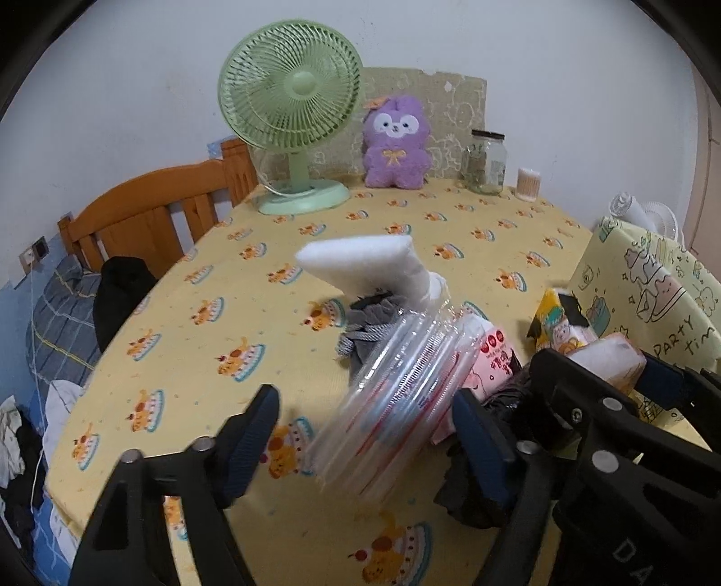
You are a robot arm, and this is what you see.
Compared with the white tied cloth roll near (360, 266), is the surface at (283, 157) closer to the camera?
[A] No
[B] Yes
A
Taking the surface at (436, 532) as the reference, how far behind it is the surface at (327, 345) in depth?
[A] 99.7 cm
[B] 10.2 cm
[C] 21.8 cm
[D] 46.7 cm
B
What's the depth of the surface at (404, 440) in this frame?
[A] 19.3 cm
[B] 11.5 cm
B
